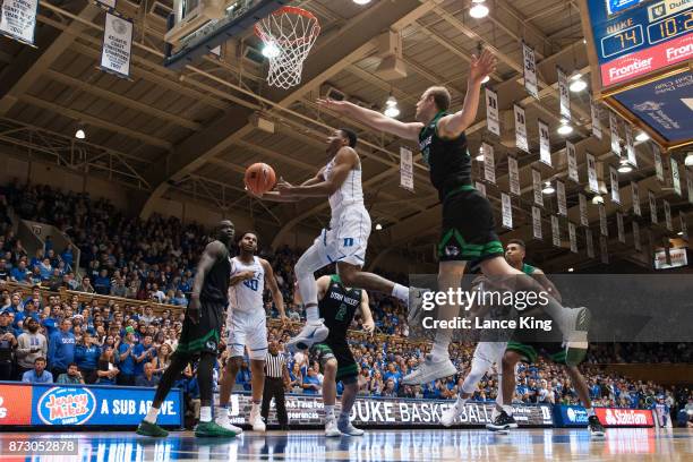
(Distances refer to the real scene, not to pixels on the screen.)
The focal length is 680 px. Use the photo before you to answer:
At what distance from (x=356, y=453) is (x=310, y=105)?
17402 millimetres

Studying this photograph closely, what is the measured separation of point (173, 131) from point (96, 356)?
1208 centimetres

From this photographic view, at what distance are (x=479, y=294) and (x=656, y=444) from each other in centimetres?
347

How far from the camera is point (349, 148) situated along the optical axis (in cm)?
565

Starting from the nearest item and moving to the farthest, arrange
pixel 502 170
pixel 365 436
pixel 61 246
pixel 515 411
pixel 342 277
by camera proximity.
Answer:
pixel 342 277 → pixel 365 436 → pixel 515 411 → pixel 61 246 → pixel 502 170

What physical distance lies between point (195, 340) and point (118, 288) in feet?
40.1

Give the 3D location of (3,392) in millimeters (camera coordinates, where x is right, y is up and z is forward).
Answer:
(-4253, -2004, 8398)

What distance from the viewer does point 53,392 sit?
29.4 ft

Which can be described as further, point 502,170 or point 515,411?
point 502,170

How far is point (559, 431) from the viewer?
406 inches

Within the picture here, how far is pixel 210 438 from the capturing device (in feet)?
18.8

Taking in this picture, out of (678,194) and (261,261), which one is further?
(678,194)

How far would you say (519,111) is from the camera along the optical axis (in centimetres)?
1855

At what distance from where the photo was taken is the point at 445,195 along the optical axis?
4.83 m

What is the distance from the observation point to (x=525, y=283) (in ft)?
18.9

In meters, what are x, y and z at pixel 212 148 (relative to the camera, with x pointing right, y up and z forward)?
(-4.18, 2.56, 21.06)

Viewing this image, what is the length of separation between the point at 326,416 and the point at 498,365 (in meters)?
2.23

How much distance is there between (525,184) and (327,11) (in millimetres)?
13047

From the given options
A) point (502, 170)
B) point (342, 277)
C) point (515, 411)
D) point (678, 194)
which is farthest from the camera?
point (502, 170)

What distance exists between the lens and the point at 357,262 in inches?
213

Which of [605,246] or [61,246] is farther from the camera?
[605,246]

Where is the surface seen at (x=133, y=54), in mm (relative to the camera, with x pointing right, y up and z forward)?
(-5375, 4434, 17031)

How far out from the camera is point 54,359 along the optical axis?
10.8m
